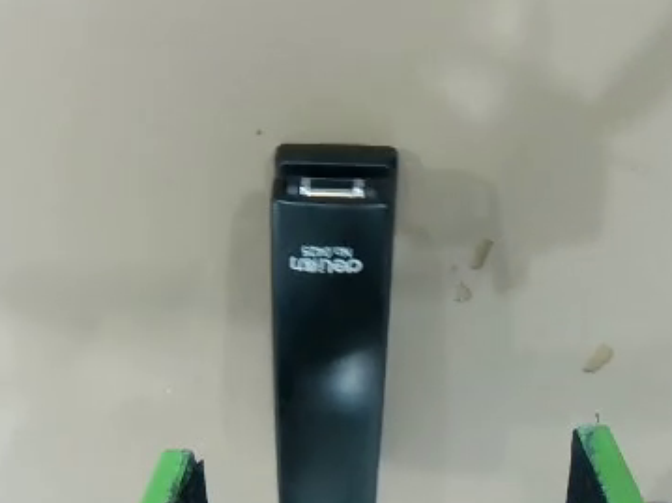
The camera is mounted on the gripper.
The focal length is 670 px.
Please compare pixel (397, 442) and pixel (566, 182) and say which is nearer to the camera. pixel (566, 182)
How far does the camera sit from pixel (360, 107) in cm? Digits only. 17.6
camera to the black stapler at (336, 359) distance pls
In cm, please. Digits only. 16.2
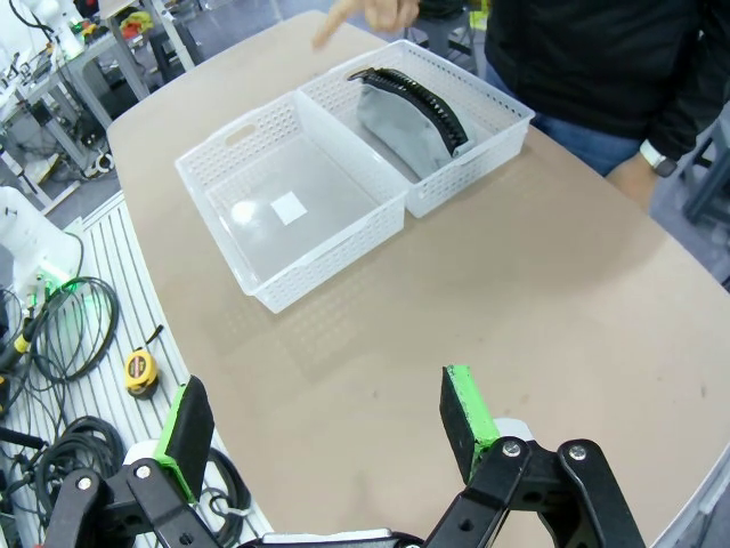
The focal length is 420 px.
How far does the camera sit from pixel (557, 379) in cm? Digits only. 38.8
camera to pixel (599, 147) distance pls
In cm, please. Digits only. 53.7
